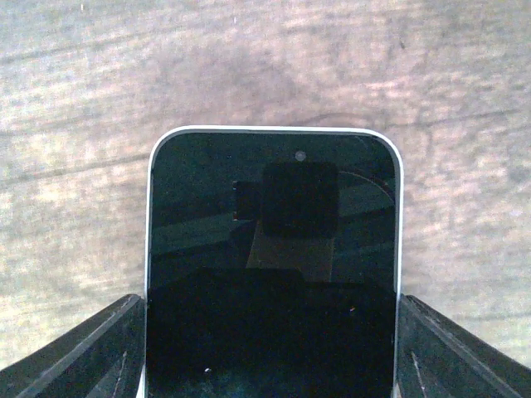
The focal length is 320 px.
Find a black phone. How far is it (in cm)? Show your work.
Pixel: (255, 207)
Edge pixels: (146, 260), (399, 266)
Apparent size = sqrt((399 - 146)**2 + (266 - 260)**2) = 253 px
Physical size ~ 7.3 cm
Distance from the camera = focal length * physical size / apparent size = 320 * 7.3 / 253 = 9.2 cm
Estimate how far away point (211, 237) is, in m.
0.092
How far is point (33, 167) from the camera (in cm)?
10.3
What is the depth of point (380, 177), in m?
0.092
